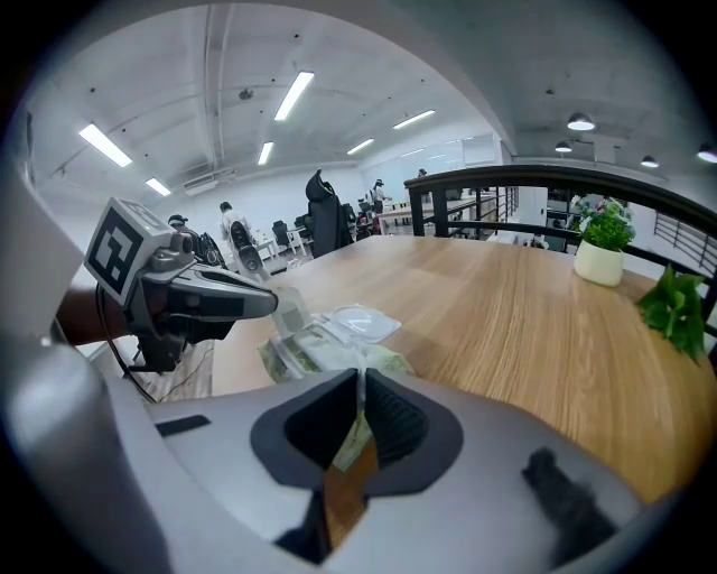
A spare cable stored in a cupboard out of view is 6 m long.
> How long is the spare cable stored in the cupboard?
The spare cable is 6 m long.
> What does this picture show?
A wide-angle view from a gripper shows a wooden table with a soft plastic pack and plants on it, in a bright office-like room with people in the background.
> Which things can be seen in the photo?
Table, plants, plastic pack, grippers, railing, chairs, ceiling lights, people
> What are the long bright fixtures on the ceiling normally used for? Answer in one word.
Lighting
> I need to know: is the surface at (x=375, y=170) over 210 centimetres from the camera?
yep
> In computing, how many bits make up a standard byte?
A standard byte is made up of eight bits.
